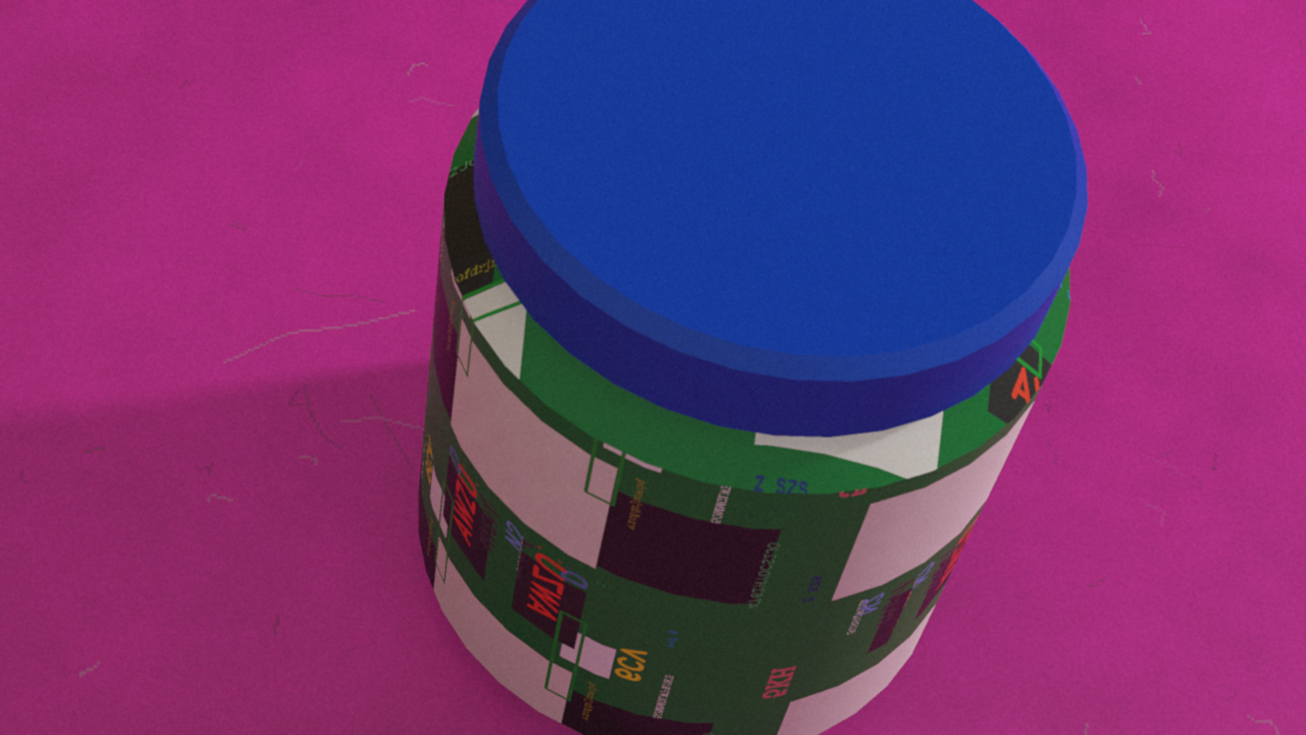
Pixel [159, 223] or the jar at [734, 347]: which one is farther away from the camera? Pixel [159, 223]
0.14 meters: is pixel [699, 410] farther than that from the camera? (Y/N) Y
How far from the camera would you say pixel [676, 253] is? ~0.237 meters
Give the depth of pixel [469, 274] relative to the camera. ~0.254 meters
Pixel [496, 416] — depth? ~0.257 meters
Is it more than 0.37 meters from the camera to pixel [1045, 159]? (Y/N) N
